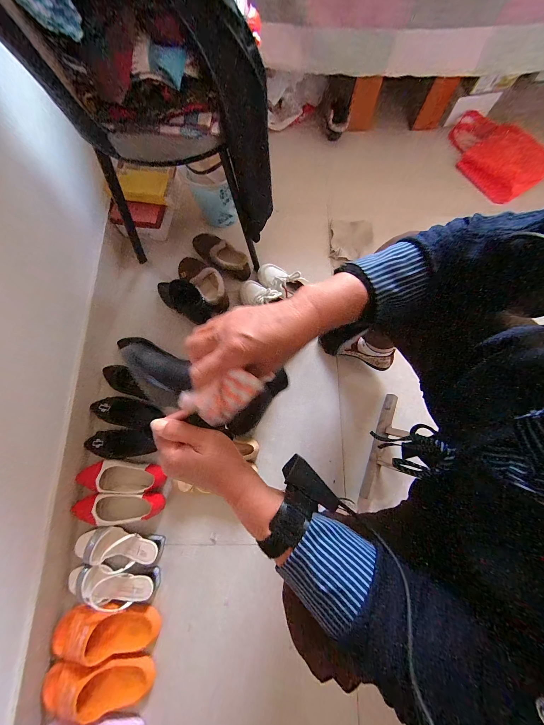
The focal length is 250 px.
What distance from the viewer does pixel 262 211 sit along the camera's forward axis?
75.0cm

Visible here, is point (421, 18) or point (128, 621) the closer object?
point (128, 621)

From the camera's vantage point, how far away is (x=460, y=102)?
3.140 ft

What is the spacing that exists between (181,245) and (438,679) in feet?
3.879

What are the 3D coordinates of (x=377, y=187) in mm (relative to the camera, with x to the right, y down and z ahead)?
(488, -810, 1182)

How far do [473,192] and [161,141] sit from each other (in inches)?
52.66

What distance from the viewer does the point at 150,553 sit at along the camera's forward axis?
66.1 centimetres

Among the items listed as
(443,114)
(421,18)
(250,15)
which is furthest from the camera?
(443,114)

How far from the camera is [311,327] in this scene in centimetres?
25.7

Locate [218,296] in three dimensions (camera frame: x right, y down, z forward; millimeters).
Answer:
(-171, -208, 808)

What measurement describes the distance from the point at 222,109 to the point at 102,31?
0.634 feet

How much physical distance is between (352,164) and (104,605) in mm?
1723

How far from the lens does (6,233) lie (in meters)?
0.707

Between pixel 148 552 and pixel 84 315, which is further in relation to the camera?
pixel 84 315

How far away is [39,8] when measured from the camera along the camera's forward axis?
0.345m

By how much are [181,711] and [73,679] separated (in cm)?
28.1

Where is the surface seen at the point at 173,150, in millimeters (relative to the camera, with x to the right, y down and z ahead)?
(-205, -439, 528)

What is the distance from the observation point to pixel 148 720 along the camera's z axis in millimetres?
621

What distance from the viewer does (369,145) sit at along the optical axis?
103.6cm

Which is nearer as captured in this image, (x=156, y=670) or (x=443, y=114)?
(x=156, y=670)

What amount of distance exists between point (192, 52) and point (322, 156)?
0.807 meters

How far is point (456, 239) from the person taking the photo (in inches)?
10.66

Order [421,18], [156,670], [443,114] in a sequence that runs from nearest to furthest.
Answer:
[156,670], [421,18], [443,114]
